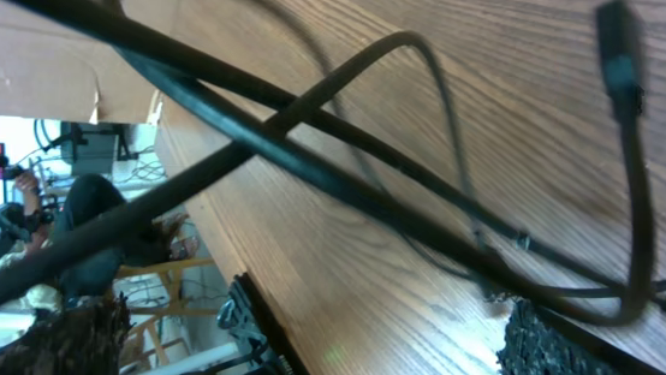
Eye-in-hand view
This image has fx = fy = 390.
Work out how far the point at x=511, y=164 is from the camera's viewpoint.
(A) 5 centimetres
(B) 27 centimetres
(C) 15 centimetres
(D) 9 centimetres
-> (B)
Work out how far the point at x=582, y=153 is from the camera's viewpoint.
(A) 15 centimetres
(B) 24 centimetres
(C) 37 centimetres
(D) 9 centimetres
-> (B)
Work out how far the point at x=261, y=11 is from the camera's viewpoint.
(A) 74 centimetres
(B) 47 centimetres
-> (B)
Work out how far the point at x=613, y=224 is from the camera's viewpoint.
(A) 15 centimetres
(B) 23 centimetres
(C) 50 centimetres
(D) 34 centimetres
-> (B)
